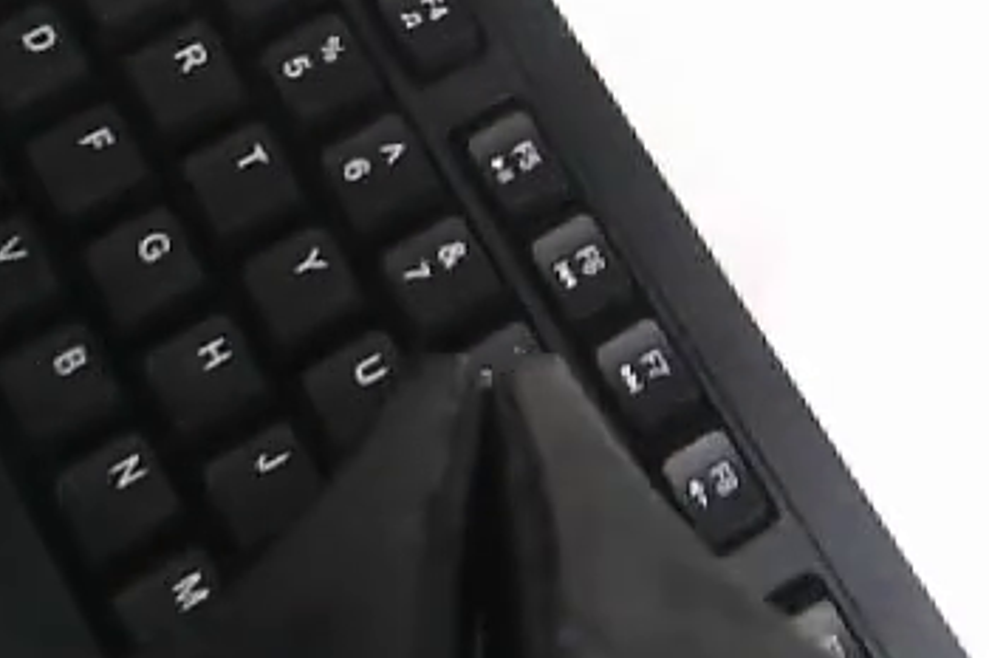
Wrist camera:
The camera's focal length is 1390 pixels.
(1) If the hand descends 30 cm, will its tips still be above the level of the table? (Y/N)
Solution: N.
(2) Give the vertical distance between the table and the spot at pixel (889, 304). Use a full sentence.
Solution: The spot at pixel (889, 304) is 0.0 cm above the table.
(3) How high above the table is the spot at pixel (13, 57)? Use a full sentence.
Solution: The spot at pixel (13, 57) is 1.9 cm above the table.
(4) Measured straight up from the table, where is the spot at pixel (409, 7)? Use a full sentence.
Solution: The spot at pixel (409, 7) is 1.8 cm above the table.
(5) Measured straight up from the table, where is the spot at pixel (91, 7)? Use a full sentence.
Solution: The spot at pixel (91, 7) is 2.0 cm above the table.
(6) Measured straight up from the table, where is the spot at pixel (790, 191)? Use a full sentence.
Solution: Measured up from the table, the spot at pixel (790, 191) is at 0.0 cm.
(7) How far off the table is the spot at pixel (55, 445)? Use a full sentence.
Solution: The spot at pixel (55, 445) is 1.6 cm above the table.
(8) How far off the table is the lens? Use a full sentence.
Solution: The lens's height over the table is 22.7 cm.
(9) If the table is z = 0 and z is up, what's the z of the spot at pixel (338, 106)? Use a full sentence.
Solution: The spot at pixel (338, 106) is 1.7 cm above the table.
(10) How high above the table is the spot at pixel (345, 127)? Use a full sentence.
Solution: The spot at pixel (345, 127) is 1.5 cm above the table.
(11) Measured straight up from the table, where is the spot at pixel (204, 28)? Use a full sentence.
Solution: The spot at pixel (204, 28) is 1.8 cm above the table.
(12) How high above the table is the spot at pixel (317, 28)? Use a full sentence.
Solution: The spot at pixel (317, 28) is 1.8 cm above the table.
